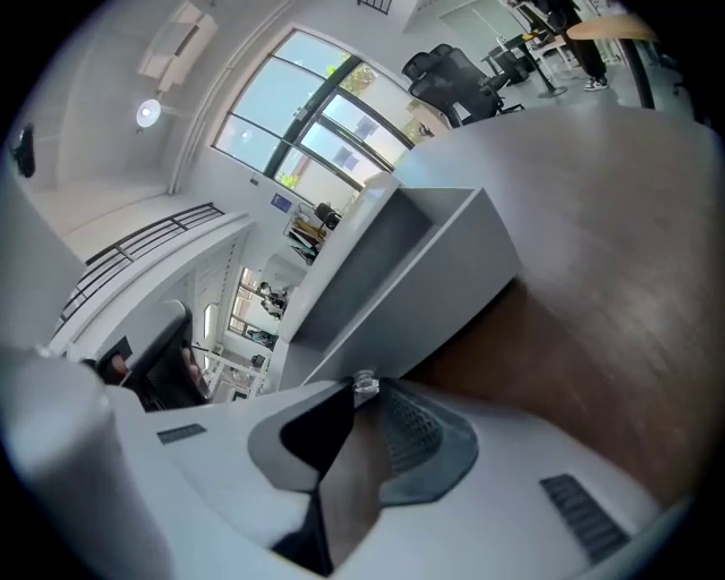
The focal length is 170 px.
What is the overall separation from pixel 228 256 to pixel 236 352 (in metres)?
4.38

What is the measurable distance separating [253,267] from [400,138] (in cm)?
515.0

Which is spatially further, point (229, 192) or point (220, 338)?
point (220, 338)

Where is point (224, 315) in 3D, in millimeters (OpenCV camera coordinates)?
(-5084, 810, 5064)

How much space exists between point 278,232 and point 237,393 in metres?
3.69

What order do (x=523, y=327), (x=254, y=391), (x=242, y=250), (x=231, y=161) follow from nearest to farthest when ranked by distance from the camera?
(x=523, y=327) → (x=254, y=391) → (x=231, y=161) → (x=242, y=250)

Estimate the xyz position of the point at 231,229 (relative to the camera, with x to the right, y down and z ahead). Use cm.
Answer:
(-284.3, -134.4, 292.2)

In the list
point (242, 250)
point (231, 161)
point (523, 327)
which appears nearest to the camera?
point (523, 327)

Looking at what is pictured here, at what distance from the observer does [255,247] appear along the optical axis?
4.04 metres

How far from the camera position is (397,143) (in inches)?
129.32

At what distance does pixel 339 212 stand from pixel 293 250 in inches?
61.54

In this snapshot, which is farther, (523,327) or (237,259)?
(237,259)

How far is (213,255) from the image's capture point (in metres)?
2.99

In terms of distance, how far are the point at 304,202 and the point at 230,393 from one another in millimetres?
3973

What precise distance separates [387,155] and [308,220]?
8.173 feet

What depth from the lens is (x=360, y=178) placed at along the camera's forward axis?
3.74m

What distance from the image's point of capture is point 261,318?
560.3cm

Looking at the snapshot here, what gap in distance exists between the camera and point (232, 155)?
112.23 inches

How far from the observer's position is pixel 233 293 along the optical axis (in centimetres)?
480.7

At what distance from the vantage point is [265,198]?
11.234ft

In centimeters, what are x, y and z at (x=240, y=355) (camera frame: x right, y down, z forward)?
(-526.0, 260.6, 595.4)

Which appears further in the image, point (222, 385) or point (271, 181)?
point (271, 181)

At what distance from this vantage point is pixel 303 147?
3.14 m
